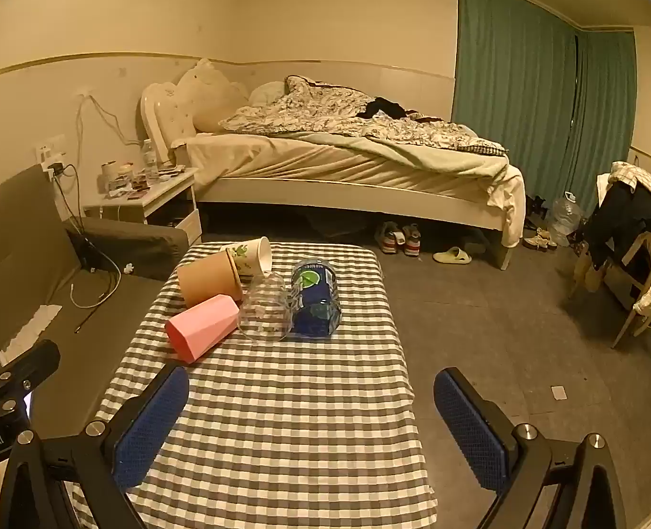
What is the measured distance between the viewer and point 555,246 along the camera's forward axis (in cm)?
186.8

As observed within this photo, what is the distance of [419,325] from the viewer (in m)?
1.16

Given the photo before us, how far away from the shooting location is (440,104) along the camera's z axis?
2.42 m

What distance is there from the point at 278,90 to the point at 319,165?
857 millimetres

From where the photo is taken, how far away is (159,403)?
0.08 metres

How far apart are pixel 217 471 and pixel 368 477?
157 millimetres

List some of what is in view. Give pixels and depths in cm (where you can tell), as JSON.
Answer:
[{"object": "brown paper cup", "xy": [209, 279], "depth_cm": 40.3}, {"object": "blue bottle-like container", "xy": [316, 303], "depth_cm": 38.3}, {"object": "white printed paper cup", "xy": [249, 255], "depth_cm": 48.0}, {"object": "checkered table", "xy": [275, 420], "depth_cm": 29.6}, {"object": "pink faceted cup", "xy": [203, 327], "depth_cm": 34.1}, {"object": "clear plastic cup", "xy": [266, 313]}]

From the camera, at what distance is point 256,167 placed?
1428 mm

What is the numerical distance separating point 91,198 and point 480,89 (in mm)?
3286

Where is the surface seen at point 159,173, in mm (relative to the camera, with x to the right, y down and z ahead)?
(-768, -438, 1168)

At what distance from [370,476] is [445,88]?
10.085 ft

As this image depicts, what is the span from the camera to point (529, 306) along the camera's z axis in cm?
128.5

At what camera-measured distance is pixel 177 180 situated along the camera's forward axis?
1.19 metres

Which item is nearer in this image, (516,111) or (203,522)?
(203,522)

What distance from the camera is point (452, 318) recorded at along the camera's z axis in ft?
3.92

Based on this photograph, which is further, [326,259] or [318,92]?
[318,92]

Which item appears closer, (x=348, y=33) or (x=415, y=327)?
(x=415, y=327)

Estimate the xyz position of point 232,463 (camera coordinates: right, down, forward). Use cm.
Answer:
(-9.6, 20.7, 24.4)
